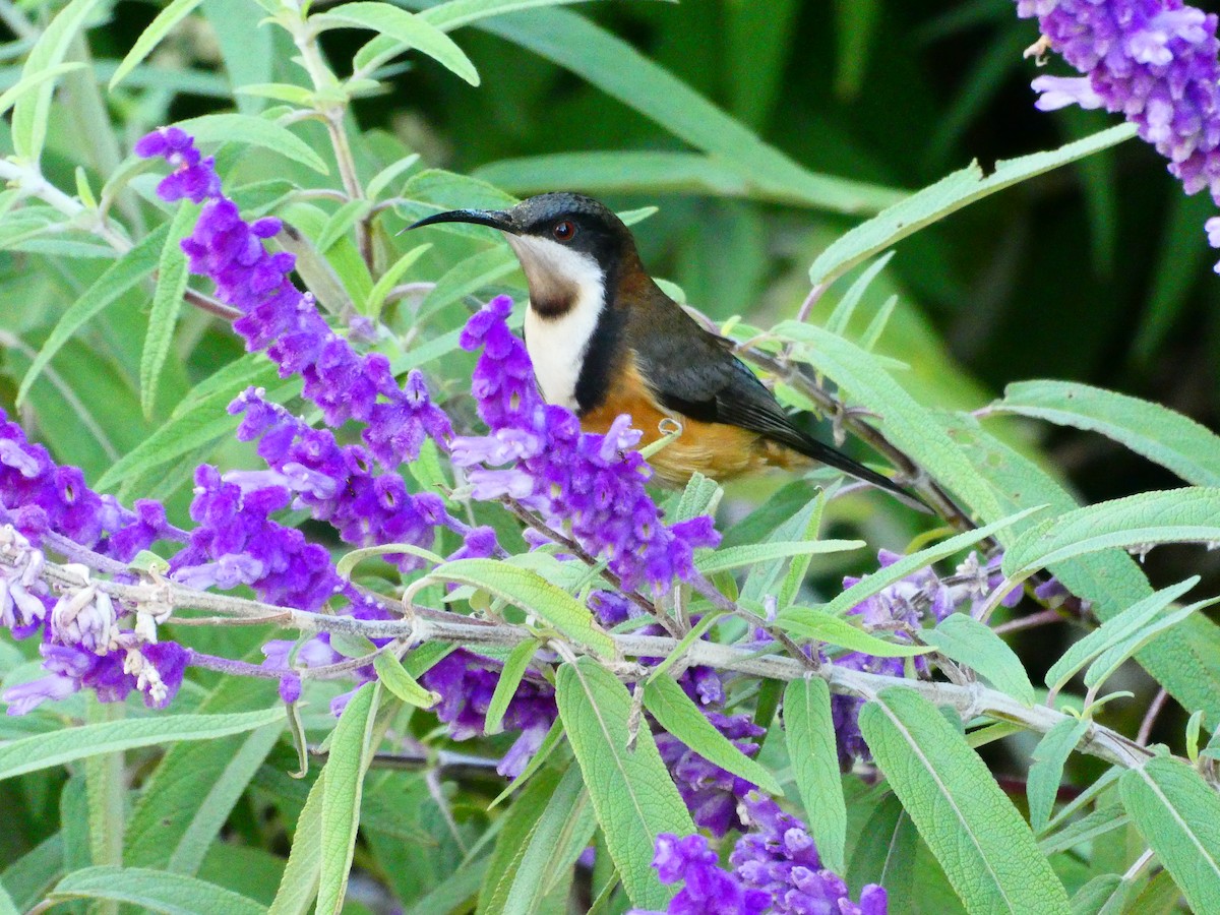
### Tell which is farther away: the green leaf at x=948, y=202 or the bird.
bird

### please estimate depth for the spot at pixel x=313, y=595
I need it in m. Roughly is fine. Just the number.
0.44

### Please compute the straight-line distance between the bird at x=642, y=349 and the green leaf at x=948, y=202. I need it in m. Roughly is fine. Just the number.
0.17

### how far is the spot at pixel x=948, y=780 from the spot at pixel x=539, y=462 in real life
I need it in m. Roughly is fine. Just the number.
0.10

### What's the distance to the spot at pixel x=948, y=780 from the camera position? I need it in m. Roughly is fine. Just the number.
0.44

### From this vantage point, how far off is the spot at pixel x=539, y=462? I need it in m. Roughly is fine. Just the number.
0.42

